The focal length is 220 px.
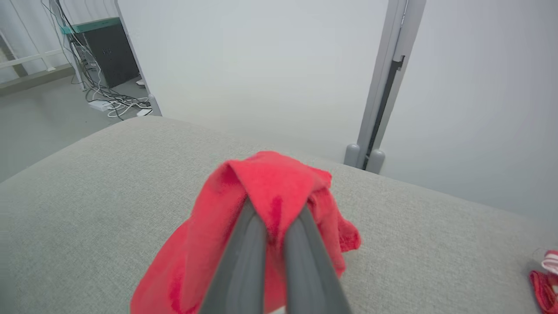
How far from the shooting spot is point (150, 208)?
305mm

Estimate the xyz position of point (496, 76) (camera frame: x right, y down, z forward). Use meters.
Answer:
(0.441, -0.156, 0.405)

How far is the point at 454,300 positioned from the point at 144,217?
37.8 cm

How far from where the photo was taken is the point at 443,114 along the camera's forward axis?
49.1 centimetres

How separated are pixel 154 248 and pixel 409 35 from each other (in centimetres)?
59.8

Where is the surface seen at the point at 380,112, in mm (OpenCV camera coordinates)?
(279, -112, 573)

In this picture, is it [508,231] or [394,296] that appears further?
[508,231]

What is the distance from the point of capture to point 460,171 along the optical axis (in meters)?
0.537

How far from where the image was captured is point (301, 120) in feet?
2.264

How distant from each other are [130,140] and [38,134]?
1478 millimetres

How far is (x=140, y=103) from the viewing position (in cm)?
155.1

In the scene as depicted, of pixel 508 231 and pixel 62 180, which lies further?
pixel 62 180

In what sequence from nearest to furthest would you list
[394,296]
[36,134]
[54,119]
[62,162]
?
[394,296]
[62,162]
[36,134]
[54,119]

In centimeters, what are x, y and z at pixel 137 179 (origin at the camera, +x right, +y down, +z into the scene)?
(-23.5, 4.3, 35.7)

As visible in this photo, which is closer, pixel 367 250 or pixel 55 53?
pixel 367 250

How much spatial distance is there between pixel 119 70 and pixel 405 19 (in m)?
2.145

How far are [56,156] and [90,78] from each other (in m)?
1.780

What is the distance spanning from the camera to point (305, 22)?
1.730ft

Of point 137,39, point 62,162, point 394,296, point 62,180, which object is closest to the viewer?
point 394,296

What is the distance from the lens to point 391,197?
325 millimetres

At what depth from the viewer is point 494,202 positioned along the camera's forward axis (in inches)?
20.90

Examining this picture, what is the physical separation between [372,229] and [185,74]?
858 mm

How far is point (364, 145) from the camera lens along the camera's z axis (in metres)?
0.633
